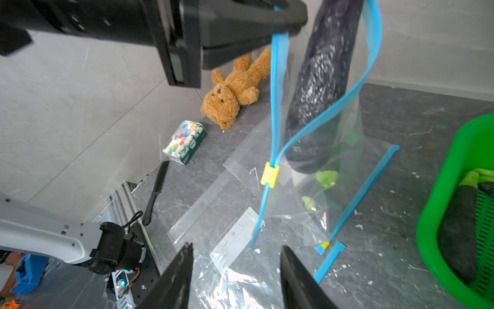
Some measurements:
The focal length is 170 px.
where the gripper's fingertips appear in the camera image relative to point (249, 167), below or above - below
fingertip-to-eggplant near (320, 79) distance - 114 mm
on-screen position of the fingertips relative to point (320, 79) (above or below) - below
